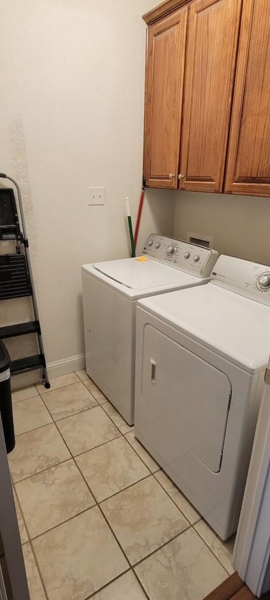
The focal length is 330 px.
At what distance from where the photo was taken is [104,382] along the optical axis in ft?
6.88

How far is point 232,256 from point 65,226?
3.47 ft

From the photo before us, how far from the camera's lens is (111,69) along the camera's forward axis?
75.8 inches

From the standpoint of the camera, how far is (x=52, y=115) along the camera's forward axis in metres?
1.84

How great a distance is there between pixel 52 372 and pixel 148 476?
105cm

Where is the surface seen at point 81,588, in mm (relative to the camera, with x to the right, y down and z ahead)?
(-186, 1013, 1182)

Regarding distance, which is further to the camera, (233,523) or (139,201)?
(139,201)

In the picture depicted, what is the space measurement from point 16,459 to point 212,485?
0.99m

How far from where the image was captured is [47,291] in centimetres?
216

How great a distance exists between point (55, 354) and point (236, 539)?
5.08ft

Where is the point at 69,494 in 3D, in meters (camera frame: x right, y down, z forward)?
(-0.30, 0.88, 1.51)

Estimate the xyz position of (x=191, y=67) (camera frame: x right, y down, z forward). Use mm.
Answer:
(300, -1237, 1678)

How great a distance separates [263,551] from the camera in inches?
41.6

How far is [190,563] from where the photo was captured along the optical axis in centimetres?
125

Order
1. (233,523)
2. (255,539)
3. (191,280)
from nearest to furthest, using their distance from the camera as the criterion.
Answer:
1. (255,539)
2. (233,523)
3. (191,280)

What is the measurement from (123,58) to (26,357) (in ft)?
6.54

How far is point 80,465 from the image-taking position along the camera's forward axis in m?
1.65

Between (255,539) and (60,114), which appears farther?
(60,114)

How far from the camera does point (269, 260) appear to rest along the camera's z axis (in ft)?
5.90

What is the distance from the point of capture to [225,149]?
1.58m

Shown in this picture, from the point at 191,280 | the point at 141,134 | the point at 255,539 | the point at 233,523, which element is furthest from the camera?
the point at 141,134

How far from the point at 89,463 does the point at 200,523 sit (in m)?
0.58

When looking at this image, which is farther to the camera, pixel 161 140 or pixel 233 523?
pixel 161 140
